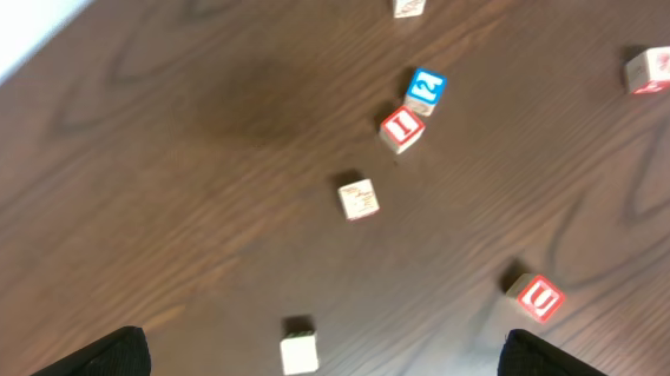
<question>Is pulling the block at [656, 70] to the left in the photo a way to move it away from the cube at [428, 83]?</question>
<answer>no</answer>
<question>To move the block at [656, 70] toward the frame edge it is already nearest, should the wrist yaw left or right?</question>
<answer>left</answer>
